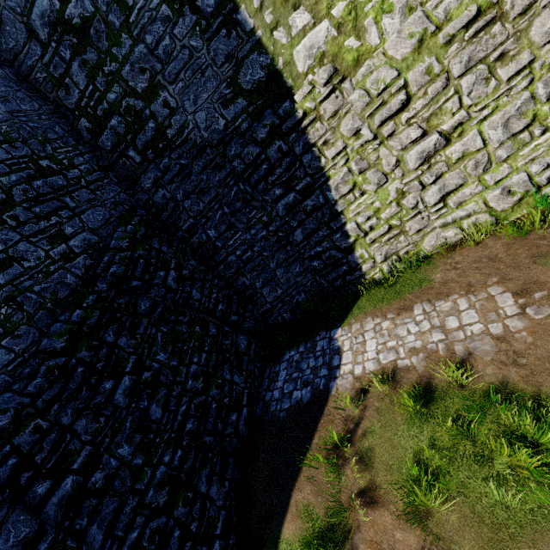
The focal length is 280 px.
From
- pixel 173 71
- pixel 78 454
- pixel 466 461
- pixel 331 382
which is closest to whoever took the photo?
pixel 466 461

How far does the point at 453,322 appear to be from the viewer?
568cm

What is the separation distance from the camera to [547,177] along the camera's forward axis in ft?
20.5

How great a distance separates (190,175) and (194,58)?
2.99m

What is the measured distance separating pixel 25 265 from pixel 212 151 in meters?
5.50

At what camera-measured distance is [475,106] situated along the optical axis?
620cm

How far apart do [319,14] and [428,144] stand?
12.7 ft

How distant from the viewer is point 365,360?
6.41 metres

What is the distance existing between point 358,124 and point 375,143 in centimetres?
64

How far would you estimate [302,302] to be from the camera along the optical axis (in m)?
9.37

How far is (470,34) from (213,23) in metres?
5.71

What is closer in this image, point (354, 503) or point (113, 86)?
point (354, 503)

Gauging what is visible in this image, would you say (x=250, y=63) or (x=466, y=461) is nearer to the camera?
(x=466, y=461)

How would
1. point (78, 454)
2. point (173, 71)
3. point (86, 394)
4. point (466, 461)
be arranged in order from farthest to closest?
point (173, 71) → point (86, 394) → point (78, 454) → point (466, 461)

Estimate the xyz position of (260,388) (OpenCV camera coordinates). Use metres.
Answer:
(-0.41, 3.32, 8.02)

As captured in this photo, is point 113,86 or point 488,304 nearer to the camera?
point 488,304

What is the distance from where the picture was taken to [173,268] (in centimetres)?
835

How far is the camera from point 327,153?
24.3 ft

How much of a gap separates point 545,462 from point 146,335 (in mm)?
7498

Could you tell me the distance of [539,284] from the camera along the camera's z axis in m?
5.12

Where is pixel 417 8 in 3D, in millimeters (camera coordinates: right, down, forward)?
(3043, -5708, 5883)

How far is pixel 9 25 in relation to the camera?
7441 millimetres

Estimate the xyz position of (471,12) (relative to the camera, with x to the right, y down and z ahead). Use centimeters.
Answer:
(396, -530, 555)
